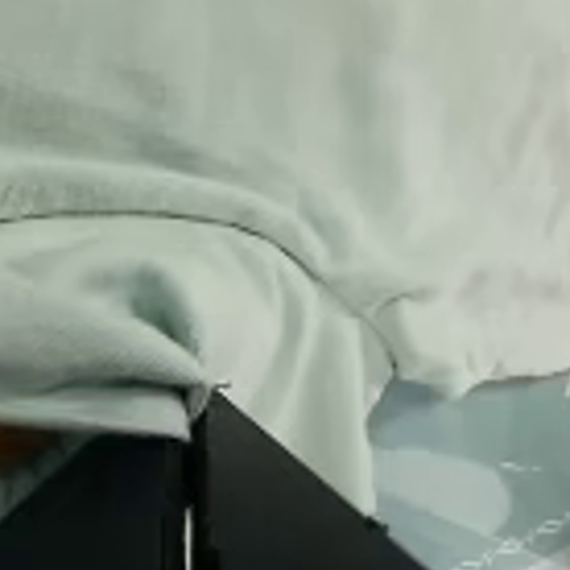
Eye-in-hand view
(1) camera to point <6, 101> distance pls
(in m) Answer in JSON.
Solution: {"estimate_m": 0.185}
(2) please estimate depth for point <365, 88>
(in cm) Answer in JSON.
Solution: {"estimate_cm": 25.8}
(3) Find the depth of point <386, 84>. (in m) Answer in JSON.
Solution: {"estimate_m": 0.263}
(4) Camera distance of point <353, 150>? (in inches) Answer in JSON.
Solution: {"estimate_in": 10.3}
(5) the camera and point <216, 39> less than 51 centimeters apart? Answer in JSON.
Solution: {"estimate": true}
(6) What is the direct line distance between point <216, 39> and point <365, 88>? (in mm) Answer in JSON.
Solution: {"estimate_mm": 53}
